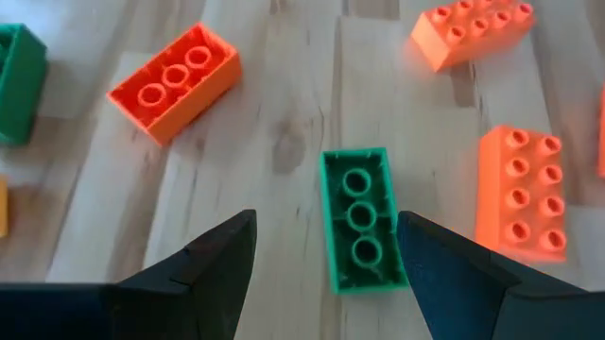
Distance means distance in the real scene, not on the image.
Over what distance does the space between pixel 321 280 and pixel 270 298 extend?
0.026 m

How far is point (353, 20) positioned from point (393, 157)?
0.337 ft

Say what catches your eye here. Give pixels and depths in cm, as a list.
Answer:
- green block (360, 220): 14.6 cm

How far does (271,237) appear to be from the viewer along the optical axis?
0.158 metres

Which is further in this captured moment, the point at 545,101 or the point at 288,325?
the point at 545,101

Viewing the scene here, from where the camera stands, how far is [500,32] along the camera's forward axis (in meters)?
0.184

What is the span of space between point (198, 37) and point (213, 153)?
6.7cm

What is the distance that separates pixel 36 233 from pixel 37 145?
0.051 metres

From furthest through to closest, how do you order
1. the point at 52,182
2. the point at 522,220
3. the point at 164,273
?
the point at 52,182 > the point at 522,220 > the point at 164,273

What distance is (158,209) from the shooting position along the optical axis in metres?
0.161

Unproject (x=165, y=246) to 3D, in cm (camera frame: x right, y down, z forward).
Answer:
(-7.0, 3.7, 15.5)

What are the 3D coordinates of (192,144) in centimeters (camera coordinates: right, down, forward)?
(-6.4, -1.6, 17.4)

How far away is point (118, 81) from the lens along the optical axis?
186 mm

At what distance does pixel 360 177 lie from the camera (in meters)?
0.152

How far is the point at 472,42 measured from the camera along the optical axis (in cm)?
18.0

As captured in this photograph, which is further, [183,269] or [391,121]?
[391,121]

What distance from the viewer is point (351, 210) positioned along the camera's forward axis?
0.144m

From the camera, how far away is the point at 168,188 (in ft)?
0.540
